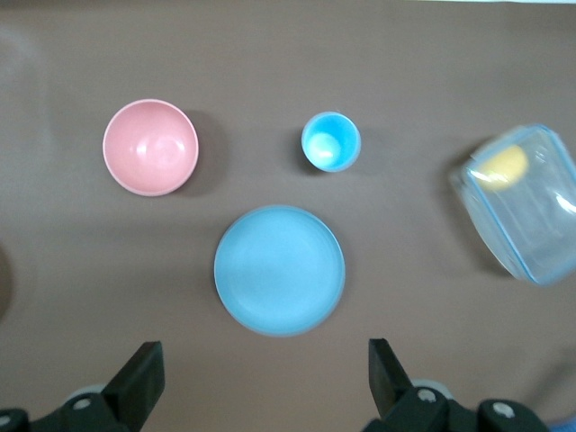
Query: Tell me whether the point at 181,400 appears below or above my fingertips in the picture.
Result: below
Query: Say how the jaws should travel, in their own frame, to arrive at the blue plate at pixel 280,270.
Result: 0.1 cm to the left, 6.8 cm down, 38.1 cm forward
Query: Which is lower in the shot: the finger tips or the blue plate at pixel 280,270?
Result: the finger tips
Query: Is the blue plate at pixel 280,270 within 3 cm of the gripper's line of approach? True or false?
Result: false
